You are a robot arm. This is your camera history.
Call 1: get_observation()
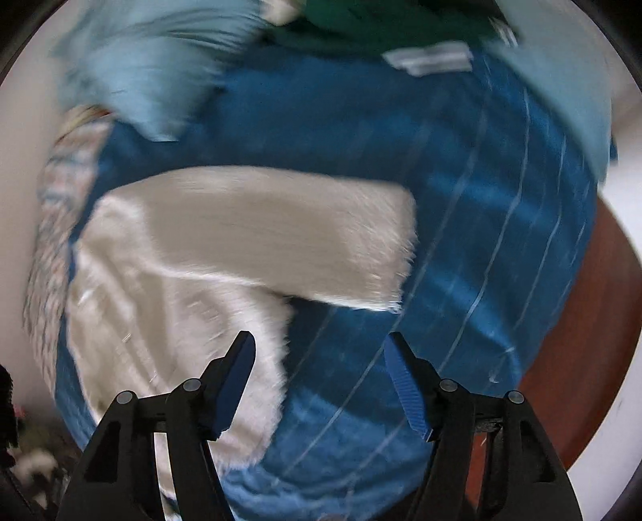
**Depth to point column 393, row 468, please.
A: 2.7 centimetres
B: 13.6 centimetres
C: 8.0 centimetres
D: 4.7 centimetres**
B

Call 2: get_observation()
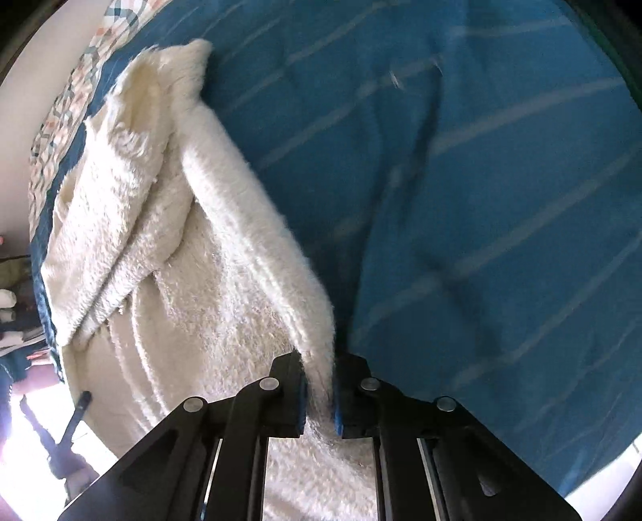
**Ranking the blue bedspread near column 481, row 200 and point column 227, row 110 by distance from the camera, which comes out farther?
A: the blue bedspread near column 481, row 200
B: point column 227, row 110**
B

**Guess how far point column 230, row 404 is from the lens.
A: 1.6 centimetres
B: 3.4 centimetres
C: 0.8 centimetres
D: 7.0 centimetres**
D

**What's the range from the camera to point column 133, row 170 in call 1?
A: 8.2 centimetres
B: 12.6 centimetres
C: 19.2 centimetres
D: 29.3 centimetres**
C

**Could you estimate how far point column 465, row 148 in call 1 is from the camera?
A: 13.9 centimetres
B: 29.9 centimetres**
A

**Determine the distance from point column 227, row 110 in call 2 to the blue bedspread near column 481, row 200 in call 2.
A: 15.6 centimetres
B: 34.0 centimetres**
A

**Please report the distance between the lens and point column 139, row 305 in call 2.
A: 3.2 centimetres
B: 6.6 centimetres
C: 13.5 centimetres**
C

